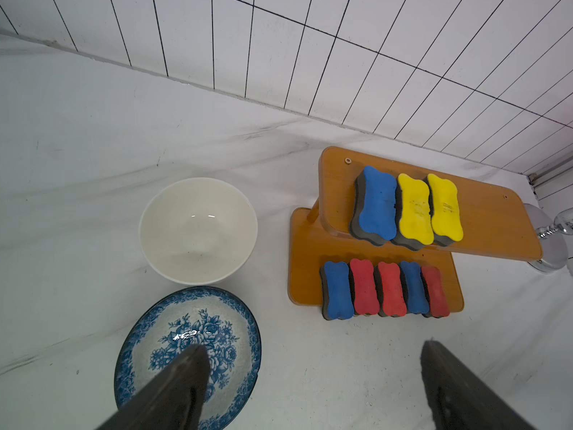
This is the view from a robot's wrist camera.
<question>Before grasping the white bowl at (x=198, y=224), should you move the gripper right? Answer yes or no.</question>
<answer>no</answer>
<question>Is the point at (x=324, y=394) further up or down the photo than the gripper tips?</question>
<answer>down</answer>
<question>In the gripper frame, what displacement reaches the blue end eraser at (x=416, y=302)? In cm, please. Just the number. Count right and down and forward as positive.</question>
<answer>[15.3, 16.9, 19.0]</answer>
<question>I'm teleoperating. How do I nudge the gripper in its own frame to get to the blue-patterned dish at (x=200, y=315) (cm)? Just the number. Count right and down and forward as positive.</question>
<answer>[-11.6, 12.2, 12.7]</answer>
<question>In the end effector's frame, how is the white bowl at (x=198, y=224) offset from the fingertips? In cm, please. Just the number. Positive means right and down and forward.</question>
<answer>[-14.1, 6.4, 21.2]</answer>
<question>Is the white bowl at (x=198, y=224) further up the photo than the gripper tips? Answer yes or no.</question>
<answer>yes</answer>
